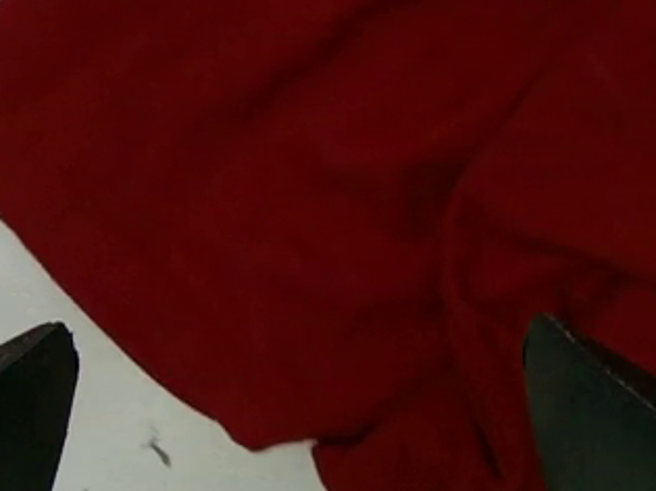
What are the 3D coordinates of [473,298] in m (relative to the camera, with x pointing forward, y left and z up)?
(0.276, -0.049, -0.018)

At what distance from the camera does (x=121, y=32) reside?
11.84 inches

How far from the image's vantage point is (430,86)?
0.274 meters

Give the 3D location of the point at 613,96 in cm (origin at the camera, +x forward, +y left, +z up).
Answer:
(25.7, -9.0, 4.7)

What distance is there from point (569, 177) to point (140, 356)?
0.561ft

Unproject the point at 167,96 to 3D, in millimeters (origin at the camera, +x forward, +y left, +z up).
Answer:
(299, 58, 54)

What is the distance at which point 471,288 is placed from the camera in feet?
0.907

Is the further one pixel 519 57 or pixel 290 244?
pixel 290 244

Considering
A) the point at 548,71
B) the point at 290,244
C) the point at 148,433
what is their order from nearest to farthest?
the point at 548,71 → the point at 290,244 → the point at 148,433

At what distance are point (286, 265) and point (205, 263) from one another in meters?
0.031

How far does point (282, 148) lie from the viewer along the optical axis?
292 mm

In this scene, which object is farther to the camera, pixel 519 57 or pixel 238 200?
pixel 238 200

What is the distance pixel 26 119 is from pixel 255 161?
0.097m

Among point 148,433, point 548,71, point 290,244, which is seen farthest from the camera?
point 148,433

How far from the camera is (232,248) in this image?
300 millimetres

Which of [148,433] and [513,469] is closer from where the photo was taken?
[513,469]

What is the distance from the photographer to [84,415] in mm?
335

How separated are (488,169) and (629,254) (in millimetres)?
52

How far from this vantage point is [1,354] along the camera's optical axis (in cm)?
12.6

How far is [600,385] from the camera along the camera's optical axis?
110mm

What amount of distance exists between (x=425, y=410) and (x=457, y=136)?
0.096 meters

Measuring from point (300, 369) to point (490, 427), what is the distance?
0.070 m

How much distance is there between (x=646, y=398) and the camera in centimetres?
10.3
